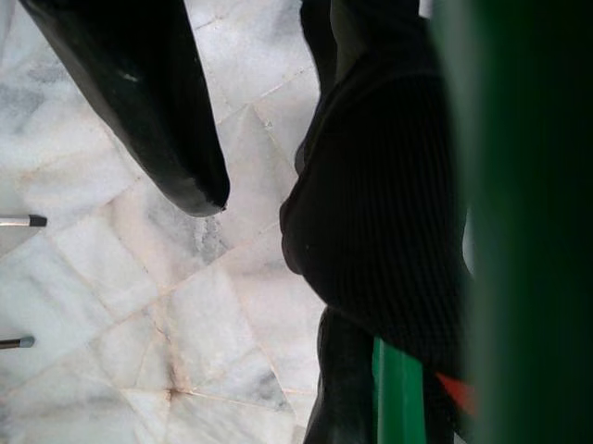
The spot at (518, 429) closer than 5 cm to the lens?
no
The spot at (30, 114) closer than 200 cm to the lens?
yes
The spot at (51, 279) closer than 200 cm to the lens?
yes
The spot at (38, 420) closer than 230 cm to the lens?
yes
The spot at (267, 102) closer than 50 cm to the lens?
no
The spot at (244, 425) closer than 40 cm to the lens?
no
